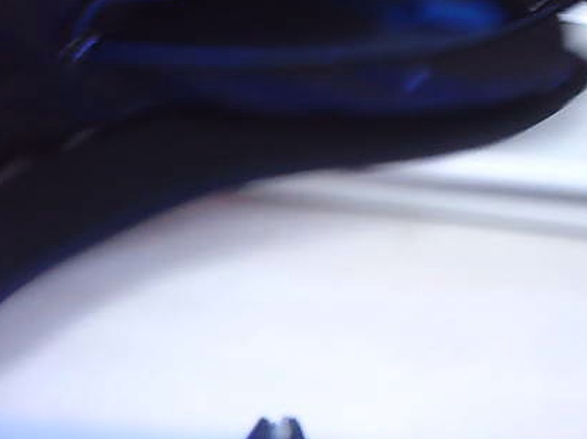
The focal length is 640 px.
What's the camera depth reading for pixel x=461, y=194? 38.5 centimetres
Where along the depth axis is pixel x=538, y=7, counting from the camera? 35.7 centimetres
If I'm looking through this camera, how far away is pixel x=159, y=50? 29.4 centimetres
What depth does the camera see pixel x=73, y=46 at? 29.3 centimetres
